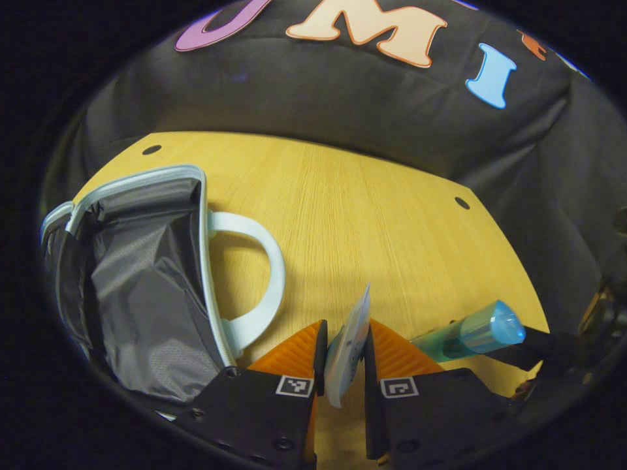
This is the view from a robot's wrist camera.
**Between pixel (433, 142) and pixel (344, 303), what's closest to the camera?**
pixel (344, 303)

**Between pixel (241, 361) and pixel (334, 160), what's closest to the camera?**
pixel (241, 361)

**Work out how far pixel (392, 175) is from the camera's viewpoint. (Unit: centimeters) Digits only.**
46.8

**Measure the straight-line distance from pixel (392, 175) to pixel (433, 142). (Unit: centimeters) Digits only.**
17.1

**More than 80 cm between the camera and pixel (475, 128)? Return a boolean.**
False

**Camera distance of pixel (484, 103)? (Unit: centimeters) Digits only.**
30.4

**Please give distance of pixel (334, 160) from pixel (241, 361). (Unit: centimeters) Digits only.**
46.1

